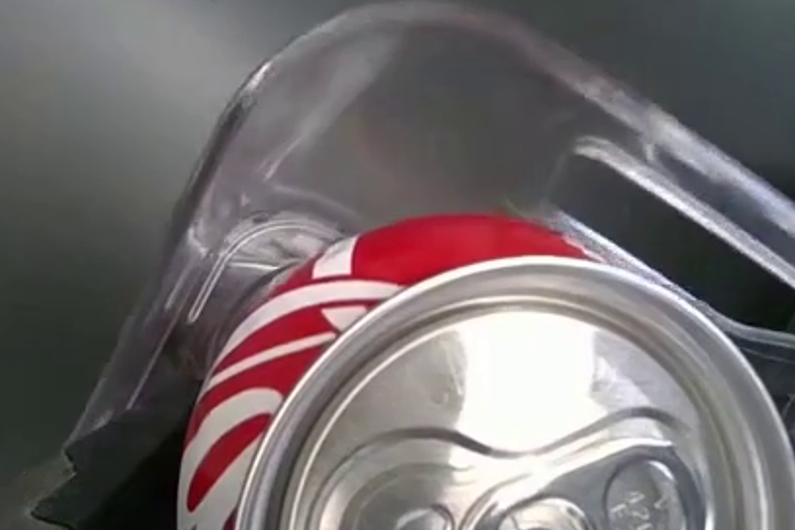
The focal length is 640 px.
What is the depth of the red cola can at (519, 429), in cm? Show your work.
True size ~ 6.8 cm
Opposite edges: (189, 429), (782, 429)
Size in pixels = 782 - 189 = 593 px
Depth = focal length * true size / size in pixels = 640 * 6.8 / 593 = 7.3 cm
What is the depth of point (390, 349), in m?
0.07
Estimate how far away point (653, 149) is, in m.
0.22
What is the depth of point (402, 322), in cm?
6.9
